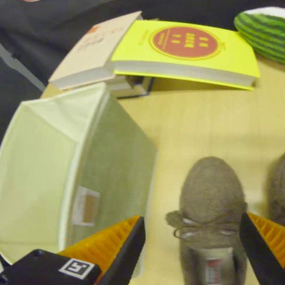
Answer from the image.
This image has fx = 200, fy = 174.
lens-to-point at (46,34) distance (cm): 59.2
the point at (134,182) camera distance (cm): 25.6
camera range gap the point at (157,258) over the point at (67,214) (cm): 8.6
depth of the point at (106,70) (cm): 33.3
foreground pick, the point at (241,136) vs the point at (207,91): point at (241,136)
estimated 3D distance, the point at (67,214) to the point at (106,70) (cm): 28.2
